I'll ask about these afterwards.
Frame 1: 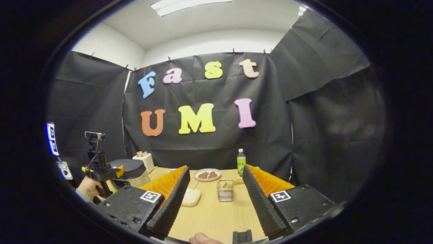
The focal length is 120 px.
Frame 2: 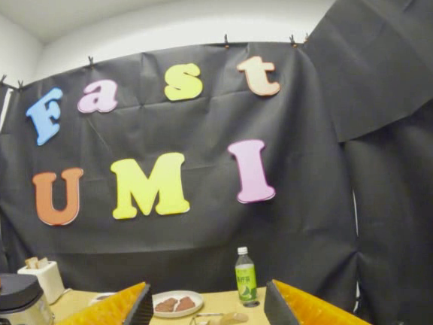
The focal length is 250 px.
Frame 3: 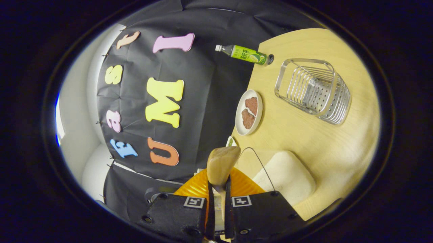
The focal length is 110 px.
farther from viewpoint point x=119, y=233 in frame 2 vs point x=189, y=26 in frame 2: Point x=189, y=26 in frame 2.
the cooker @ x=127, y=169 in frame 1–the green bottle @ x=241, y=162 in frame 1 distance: 67.6cm.
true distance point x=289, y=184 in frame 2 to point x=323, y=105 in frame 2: 51.6cm.
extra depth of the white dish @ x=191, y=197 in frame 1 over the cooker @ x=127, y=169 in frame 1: 6.2cm.
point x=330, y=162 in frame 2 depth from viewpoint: 102.1cm.
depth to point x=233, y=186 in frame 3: 8.9cm.
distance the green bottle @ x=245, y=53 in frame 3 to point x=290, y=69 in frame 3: 17.5cm.
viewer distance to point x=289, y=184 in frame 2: 102.1cm.
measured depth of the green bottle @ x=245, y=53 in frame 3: 29.9cm.
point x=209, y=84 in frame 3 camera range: 61.2cm.
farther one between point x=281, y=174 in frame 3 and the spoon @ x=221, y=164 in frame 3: Point x=281, y=174 in frame 3.
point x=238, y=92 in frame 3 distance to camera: 63.6cm.
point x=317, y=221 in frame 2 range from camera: 95.4cm.
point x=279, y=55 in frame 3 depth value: 25.4cm.
